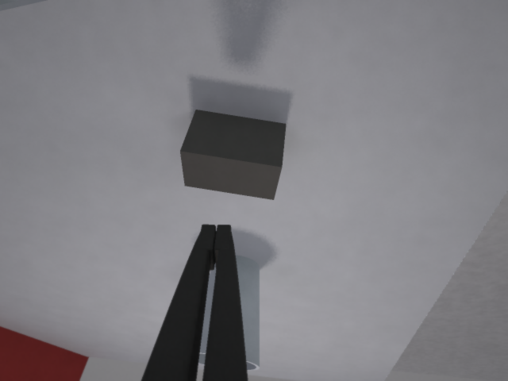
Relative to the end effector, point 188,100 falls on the left.
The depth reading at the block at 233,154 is 0.167 m.
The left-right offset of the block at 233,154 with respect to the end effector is 0.007 m right.
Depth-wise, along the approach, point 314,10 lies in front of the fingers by 0.051 m.
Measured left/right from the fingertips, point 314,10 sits 0.044 m right.
